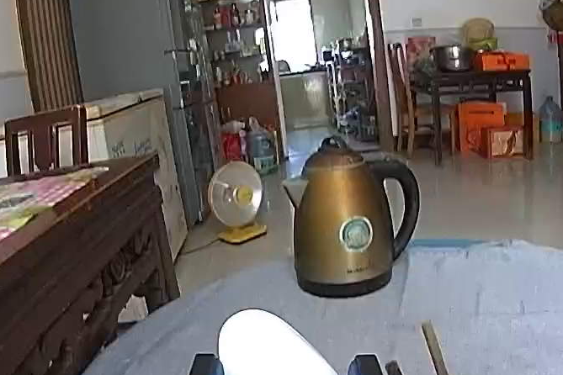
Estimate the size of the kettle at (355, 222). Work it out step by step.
Real size: about 22.7 cm
Edge pixels: (344, 143), (366, 293)
Size in the image = sqrt((366 - 344)^2 + (293 - 143)^2) = 152 px
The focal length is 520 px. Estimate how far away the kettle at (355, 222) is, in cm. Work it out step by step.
Distance from the camera = focal length * real size / size in the image = 520 * 22.7 / 152 = 77.7 cm
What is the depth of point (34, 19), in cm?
239.1
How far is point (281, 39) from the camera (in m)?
4.741
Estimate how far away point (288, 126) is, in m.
5.126
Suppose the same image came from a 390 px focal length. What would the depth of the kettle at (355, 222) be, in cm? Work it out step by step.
Distance from the camera = focal length * real size / size in the image = 390 * 22.7 / 152 = 58.2 cm
